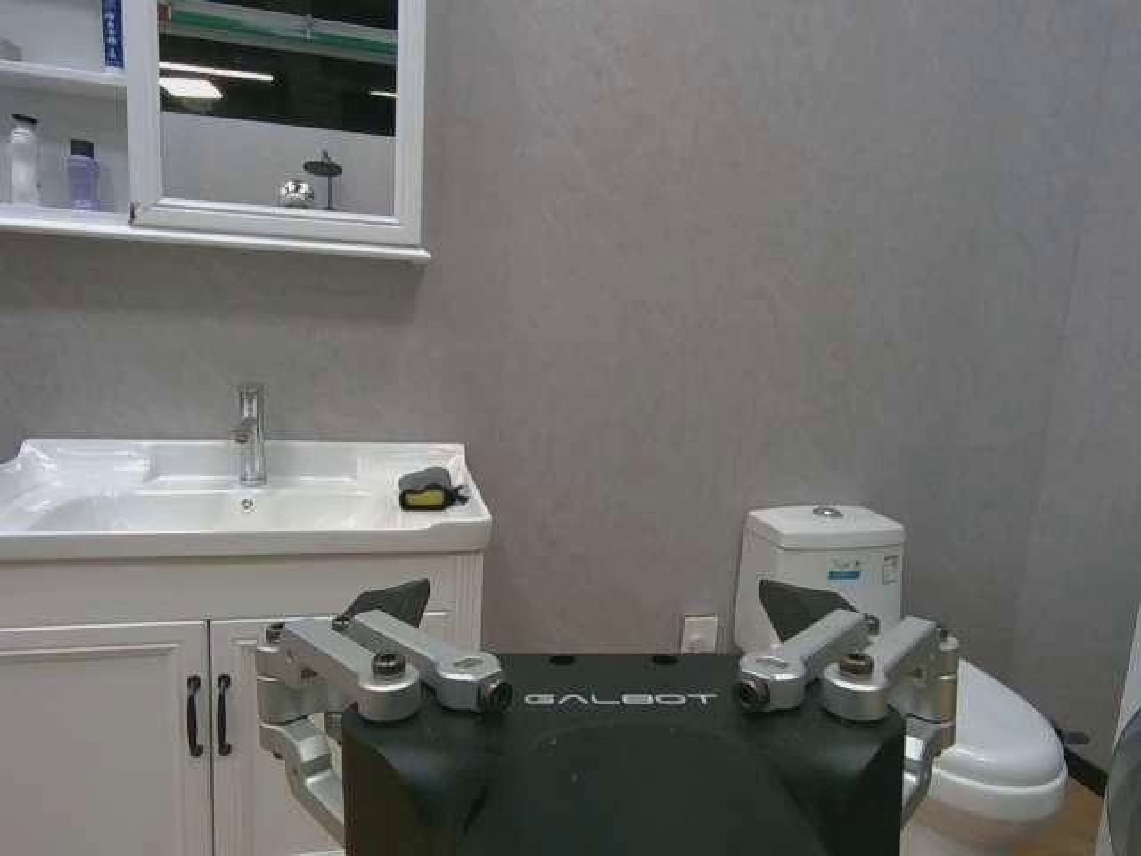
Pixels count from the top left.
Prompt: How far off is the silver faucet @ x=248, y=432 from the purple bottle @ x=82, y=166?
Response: 52.3 cm

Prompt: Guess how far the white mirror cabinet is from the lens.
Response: 120.2 cm

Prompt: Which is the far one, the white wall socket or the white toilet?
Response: the white wall socket

